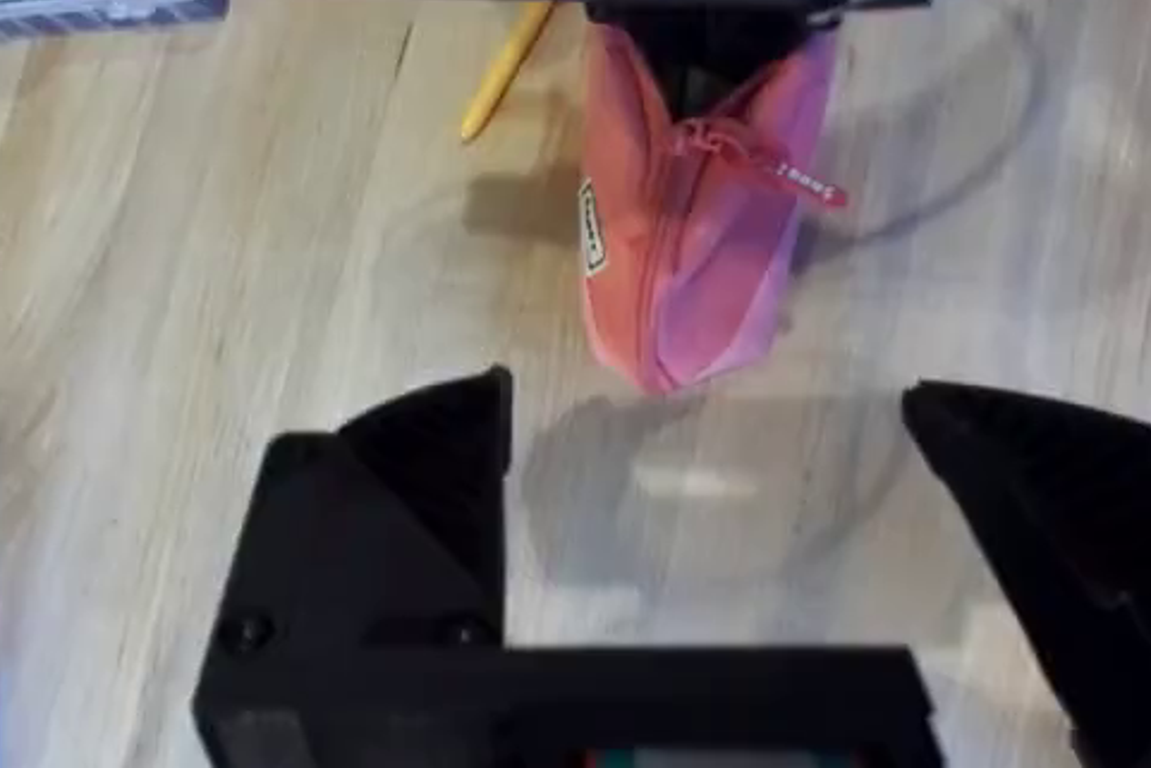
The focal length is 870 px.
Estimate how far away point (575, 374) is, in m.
0.392
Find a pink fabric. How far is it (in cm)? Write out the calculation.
Location: (697, 185)
Endpoints: (582, 206), (799, 213)
Size in pixels = √((799 - 582)² + (213 - 206)²) = 217 px
True size ≈ 8.4 cm
Depth = focal length · true size / size in pixels = 870 · 8.4 / 217 = 33.7 cm
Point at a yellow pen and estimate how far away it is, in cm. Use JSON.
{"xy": [532, 27], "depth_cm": 41.7}
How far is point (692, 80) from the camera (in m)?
0.330
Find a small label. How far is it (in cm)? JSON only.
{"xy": [597, 261], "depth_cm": 34.4}
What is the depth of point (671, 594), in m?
0.368
